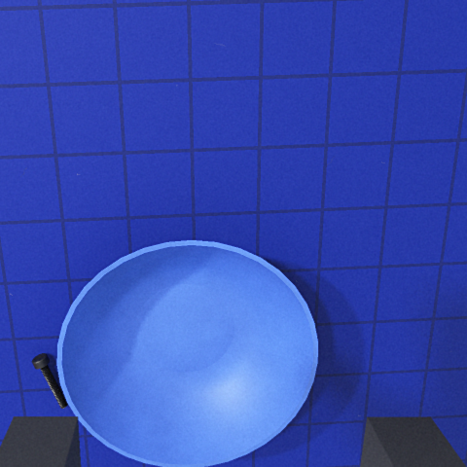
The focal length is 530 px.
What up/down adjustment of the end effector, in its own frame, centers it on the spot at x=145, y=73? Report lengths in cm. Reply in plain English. Around 7.0 centimeters up, I think.
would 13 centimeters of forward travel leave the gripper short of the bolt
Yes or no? Yes
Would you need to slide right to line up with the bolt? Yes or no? No
